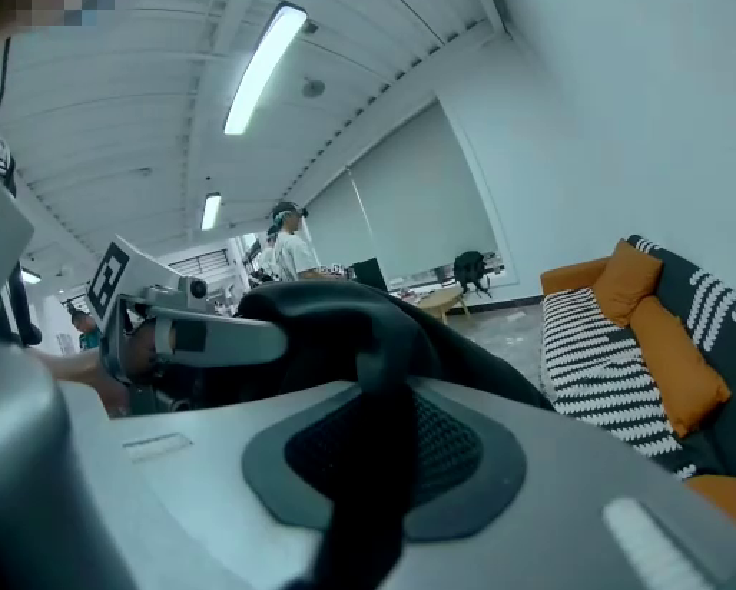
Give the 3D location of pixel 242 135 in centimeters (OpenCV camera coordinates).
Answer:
(-142.4, -170.2, 187.9)

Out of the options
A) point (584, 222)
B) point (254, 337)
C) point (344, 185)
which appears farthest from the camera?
point (344, 185)

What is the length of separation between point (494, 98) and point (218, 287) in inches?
231.50

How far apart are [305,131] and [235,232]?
2.73 meters

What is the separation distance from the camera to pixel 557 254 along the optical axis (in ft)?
5.04

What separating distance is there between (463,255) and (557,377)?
6.344ft

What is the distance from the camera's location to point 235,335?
10.4 centimetres

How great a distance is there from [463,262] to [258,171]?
3.11 meters

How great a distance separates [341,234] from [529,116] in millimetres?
3106

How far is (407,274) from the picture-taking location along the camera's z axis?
3.05 meters

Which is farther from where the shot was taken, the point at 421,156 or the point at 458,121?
the point at 421,156

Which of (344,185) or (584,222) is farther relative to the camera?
(344,185)

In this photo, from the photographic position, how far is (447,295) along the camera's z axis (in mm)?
2010

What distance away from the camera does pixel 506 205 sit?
1.71 metres

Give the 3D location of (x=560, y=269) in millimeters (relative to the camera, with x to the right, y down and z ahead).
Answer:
(1260, -141, 1112)

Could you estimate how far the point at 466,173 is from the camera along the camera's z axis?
6.411 ft

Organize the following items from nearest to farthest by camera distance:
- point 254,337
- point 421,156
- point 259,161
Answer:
point 254,337
point 421,156
point 259,161

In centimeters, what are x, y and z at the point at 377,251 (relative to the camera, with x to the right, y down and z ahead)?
(13.6, -66.6, 326.7)

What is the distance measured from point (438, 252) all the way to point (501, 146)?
55.16 inches

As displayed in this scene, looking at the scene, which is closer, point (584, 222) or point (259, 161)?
point (584, 222)

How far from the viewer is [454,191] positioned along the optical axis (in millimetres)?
2123

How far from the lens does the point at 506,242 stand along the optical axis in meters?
1.85

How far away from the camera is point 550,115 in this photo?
108.5cm
